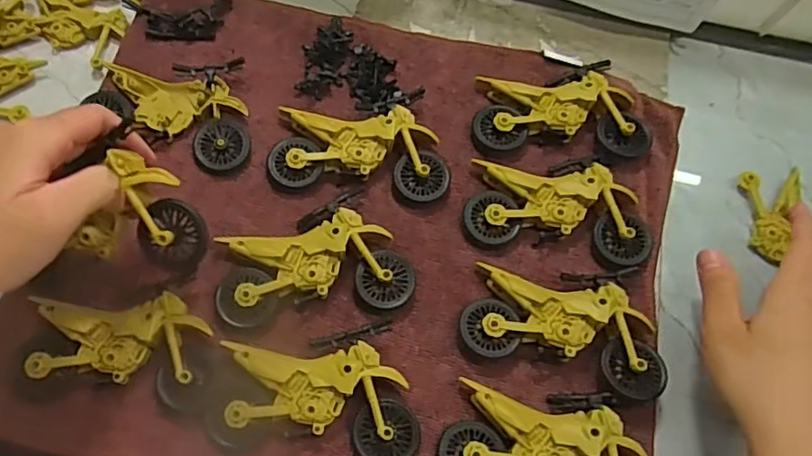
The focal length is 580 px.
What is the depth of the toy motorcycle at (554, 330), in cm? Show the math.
Opposite edges: (459, 316), (667, 378)
Physical size ≈ 13.0 cm
Apparent size = √((667 − 459)² + (378 − 316)²) = 217 px
Depth = focal length × physical size / apparent size = 580 × 13.0 / 217 = 34.7 cm
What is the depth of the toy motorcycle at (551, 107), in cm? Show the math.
Opposite edges: (471, 130), (651, 137)
Physical size ≈ 12.7 cm
Apparent size = √((651 − 471)² + (137 − 130)²) = 180 px
Depth = focal length × physical size / apparent size = 580 × 12.7 / 180 = 40.9 cm
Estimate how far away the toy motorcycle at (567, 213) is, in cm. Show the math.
Opposite edges: (463, 208), (651, 238)
Physical size ≈ 12.5 cm
Apparent size = √((651 − 463)² + (238 − 208)²) = 190 px
Depth = focal length × physical size / apparent size = 580 × 12.5 / 190 = 38.2 cm
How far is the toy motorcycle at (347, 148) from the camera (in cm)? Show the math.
Opposite edges: (266, 158), (450, 177)
Physical size ≈ 12.2 cm
Apparent size = √((450 − 266)² + (177 − 158)²) = 185 px
Depth = focal length × physical size / apparent size = 580 × 12.2 / 185 = 38.2 cm
